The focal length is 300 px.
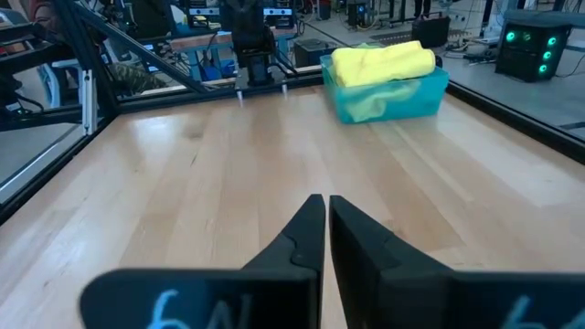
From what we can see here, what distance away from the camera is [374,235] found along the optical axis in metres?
0.075

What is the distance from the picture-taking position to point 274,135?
1.588 ft

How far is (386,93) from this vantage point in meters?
0.482

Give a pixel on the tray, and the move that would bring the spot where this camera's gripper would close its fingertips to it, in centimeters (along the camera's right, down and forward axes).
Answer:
[416,96], offset (20.0, -13.1, 37.9)

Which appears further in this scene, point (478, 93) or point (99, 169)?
point (478, 93)

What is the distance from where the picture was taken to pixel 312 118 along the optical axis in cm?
53.2

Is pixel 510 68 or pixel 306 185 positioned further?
pixel 510 68

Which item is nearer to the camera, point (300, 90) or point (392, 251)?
point (392, 251)

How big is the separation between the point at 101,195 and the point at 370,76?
435 millimetres

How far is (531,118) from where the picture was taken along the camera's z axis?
16.41 inches

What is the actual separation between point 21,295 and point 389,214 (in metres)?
0.348

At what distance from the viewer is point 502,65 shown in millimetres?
2767

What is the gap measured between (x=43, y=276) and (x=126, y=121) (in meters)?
0.407

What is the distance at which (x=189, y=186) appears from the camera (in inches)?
14.99

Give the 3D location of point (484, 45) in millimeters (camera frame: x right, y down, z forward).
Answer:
(2068, -1258, 3094)

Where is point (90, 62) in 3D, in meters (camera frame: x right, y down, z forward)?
(-0.415, -0.211, 0.609)

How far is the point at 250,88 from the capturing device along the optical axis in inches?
26.26

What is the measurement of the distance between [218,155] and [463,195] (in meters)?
0.324
